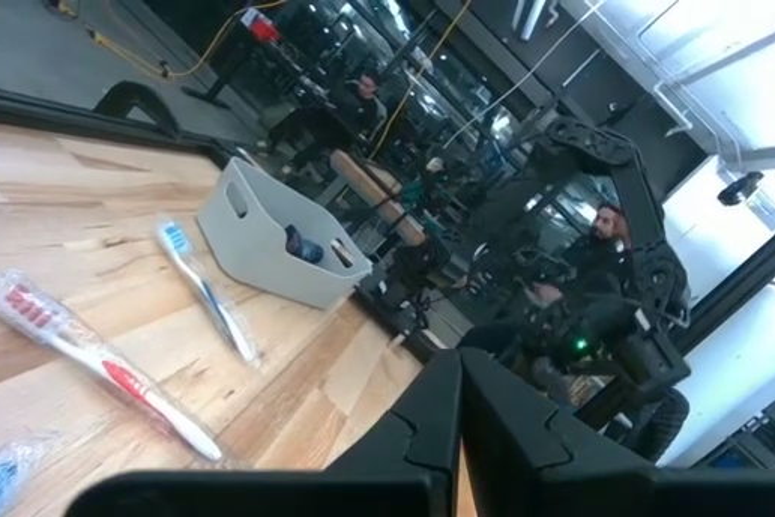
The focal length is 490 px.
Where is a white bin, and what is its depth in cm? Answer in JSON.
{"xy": [253, 208], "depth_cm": 51.3}
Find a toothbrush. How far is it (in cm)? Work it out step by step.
Pixel: (171, 238)
Edge pixels: (162, 222), (253, 360)
Size in the image = √((253 − 162)² + (360 − 222)²) = 165 px
Real size ≈ 16.4 cm
Distance from the camera = focal length × real size / size in the image = 490 × 16.4 / 165 = 48.7 cm
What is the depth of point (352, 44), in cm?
453.2
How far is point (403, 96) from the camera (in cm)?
460.8
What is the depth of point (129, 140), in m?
0.587
